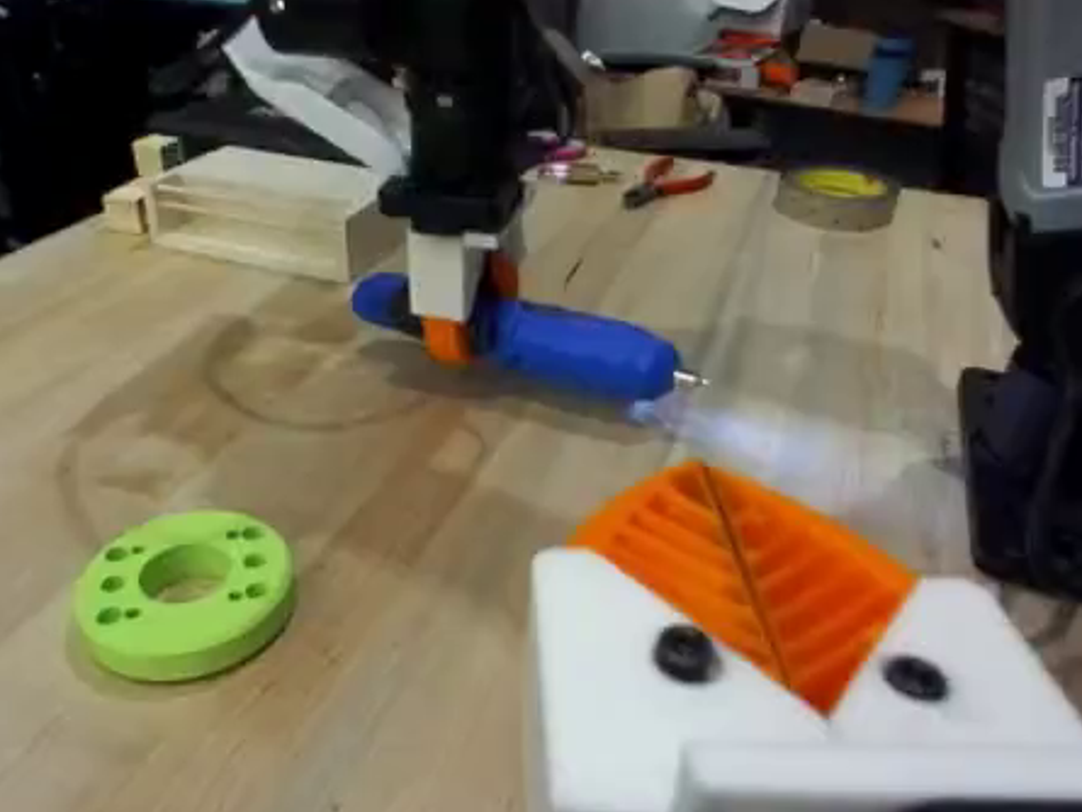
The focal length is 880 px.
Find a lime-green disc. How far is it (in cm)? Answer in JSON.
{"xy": [183, 609], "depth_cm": 35.8}
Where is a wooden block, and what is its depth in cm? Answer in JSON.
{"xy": [263, 210], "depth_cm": 68.9}
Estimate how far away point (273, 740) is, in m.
0.332
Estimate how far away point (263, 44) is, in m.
0.453
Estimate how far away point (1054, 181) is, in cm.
37.0
